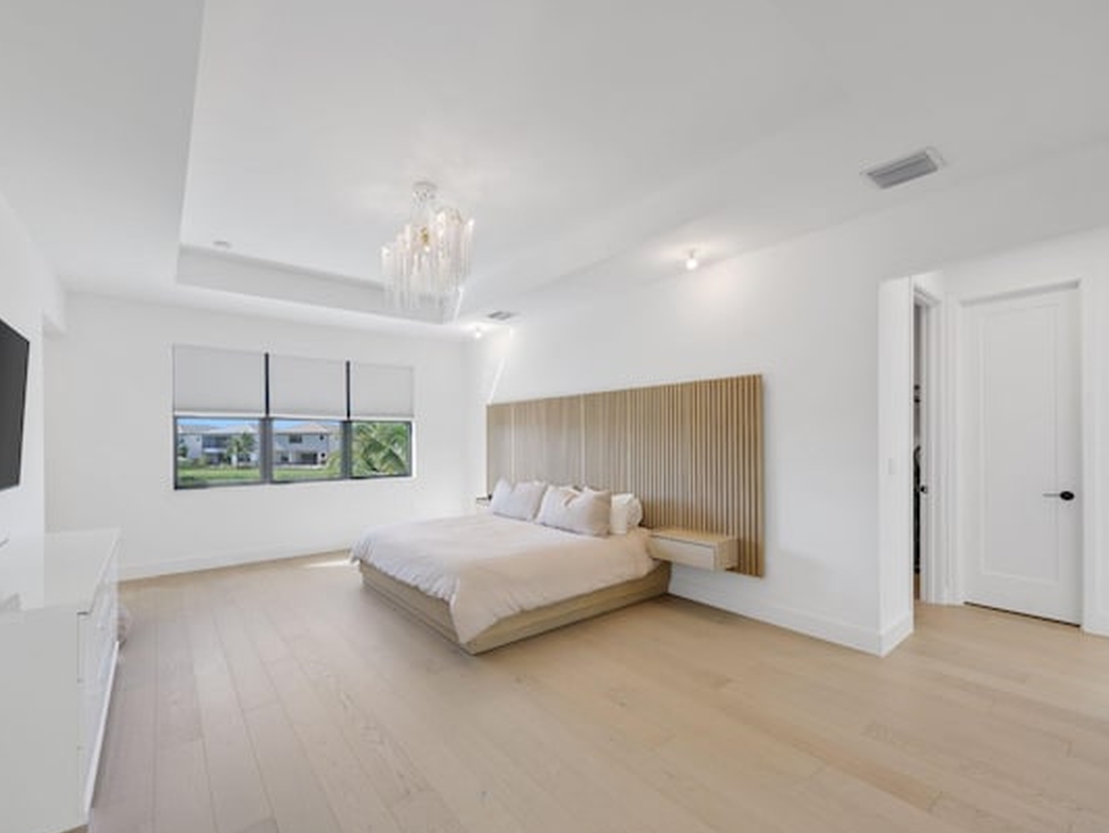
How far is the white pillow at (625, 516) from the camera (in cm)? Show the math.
Edge pixels: (625, 492), (625, 534)
True size ≈ 35.0 cm
Size in the image = 534 - 492 = 42 px
Focal length ≈ 490 px
Depth = focal length · true size / size in the image = 490 · 35.0 / 42 = 408.3 cm
